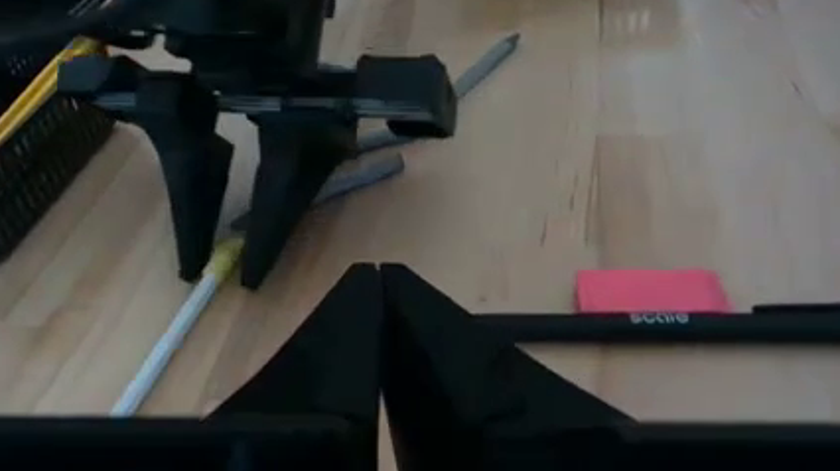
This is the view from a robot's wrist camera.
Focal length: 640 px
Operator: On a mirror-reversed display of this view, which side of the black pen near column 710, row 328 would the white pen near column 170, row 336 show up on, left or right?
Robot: right
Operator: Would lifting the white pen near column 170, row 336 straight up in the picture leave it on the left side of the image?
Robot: yes
